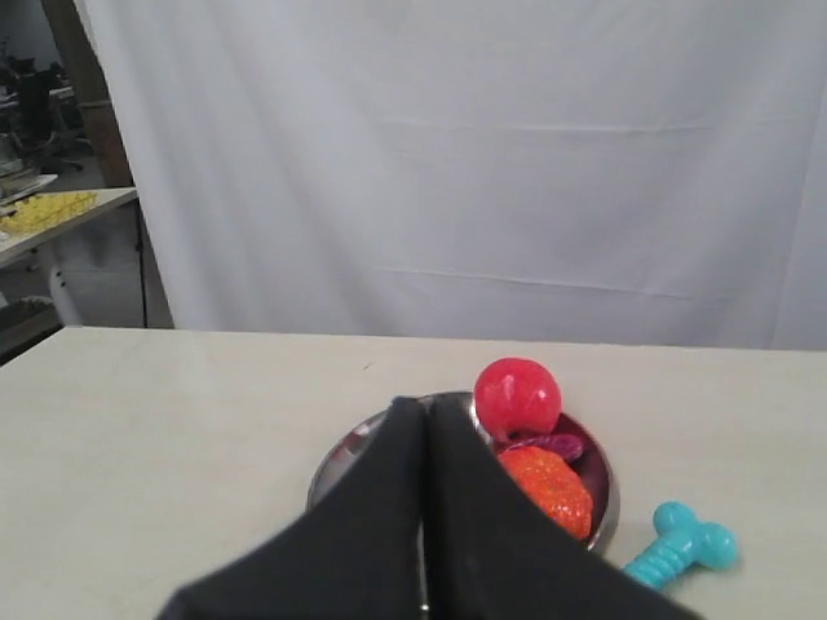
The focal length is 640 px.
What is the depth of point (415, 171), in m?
1.160
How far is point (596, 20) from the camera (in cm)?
95.8
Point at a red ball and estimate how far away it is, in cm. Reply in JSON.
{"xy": [518, 399], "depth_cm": 57.5}
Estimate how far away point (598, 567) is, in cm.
6.6
